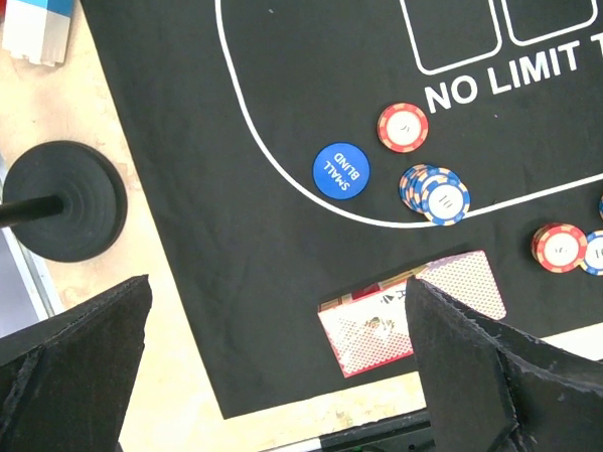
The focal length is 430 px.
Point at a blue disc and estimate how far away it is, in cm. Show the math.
Pixel: (342, 167)
Edges: (341, 143), (341, 199)
Apparent size = 199 - 143 = 56 px
Physical size ≈ 4.9 cm
Depth = focal length × physical size / apparent size = 430 × 4.9 / 56 = 37.6 cm
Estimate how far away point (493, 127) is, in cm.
36.7
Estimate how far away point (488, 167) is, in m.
0.372
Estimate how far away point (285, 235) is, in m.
0.390
